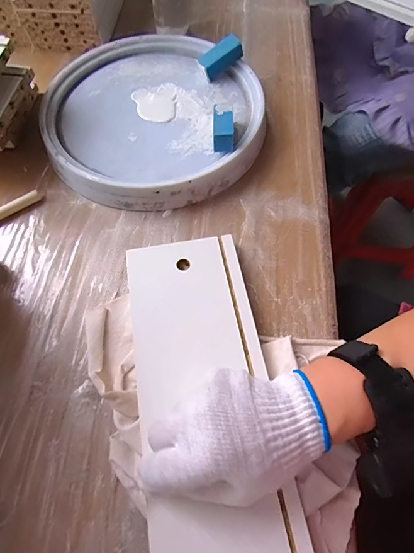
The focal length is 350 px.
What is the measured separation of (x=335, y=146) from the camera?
2.068 feet

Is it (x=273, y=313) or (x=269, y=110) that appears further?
(x=269, y=110)

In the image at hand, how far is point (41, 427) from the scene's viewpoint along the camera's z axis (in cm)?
32.7

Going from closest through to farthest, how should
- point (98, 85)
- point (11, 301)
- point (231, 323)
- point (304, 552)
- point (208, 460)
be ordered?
point (208, 460), point (304, 552), point (231, 323), point (11, 301), point (98, 85)

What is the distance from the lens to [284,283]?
1.260ft

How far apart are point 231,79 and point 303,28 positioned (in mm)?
220

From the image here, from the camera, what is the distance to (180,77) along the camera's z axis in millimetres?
517

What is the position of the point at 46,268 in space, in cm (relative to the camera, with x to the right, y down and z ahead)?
(-18.2, -0.9, 40.0)

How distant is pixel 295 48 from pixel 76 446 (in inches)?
25.24

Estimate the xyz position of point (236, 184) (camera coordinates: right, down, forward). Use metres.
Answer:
(0.037, -0.117, 0.452)

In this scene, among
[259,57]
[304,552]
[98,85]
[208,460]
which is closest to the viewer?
[208,460]

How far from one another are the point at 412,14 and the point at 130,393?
0.654m

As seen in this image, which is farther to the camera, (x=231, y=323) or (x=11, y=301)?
(x=11, y=301)

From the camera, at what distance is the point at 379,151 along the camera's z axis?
632 mm

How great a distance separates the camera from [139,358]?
332 mm

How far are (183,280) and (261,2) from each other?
0.583m

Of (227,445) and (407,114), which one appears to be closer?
(227,445)

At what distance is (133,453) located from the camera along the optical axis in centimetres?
30.4

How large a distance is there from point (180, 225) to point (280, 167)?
15.8 centimetres

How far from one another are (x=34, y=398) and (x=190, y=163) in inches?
12.30

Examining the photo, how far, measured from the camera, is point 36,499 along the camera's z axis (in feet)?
0.985

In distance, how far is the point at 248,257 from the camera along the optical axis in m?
0.399

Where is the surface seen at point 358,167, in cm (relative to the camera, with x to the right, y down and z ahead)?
(27.5, -19.7, 63.8)
